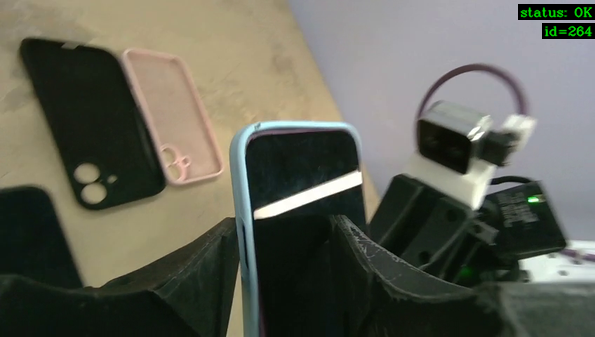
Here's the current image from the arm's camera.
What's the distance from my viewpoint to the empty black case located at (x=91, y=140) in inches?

Approx. 10.0 in

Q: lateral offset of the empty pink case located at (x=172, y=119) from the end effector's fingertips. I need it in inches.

Left 5.3 in

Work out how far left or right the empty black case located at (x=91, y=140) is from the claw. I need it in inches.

Left 6.8 in

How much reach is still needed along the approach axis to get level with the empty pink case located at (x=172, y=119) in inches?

Approx. 7.2 in

